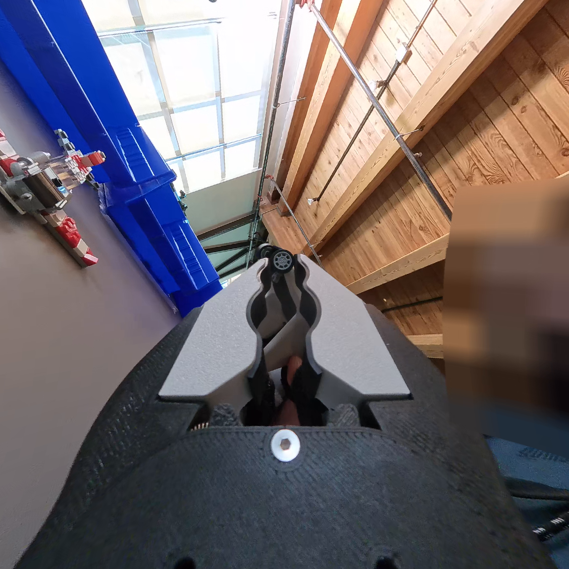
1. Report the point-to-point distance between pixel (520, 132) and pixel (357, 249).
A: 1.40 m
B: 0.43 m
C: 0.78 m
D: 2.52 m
D
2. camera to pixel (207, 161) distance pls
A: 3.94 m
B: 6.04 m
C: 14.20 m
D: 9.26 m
A
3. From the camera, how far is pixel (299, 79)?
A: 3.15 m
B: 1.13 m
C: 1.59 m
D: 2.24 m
A
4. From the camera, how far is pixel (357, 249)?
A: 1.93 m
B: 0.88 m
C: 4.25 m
C
